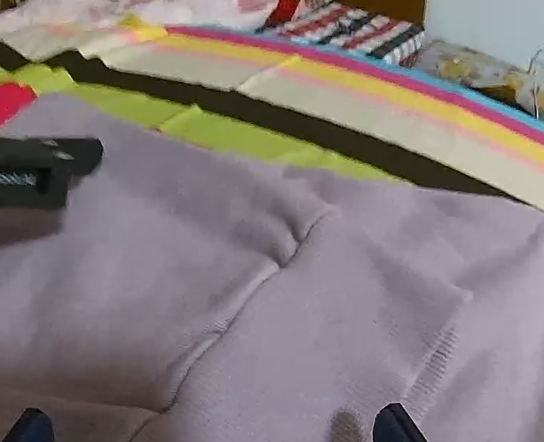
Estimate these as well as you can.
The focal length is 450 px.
- camera range to point [542, 402]: 0.15 m
- depth of point [507, 62]: 1.30 m
- more distant of point [210, 411] / point [529, 54]: Point [529, 54]
